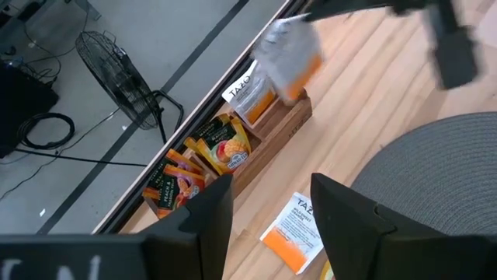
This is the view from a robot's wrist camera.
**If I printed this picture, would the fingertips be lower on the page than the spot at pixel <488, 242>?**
No.

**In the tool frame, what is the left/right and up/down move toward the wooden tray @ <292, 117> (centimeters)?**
Move 4.3 centimetres to the right and 2.5 centimetres down.

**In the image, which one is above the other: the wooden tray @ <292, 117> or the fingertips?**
The wooden tray @ <292, 117> appears above the fingertips in the image.

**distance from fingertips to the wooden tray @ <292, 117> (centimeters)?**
Something like 22.5 centimetres.

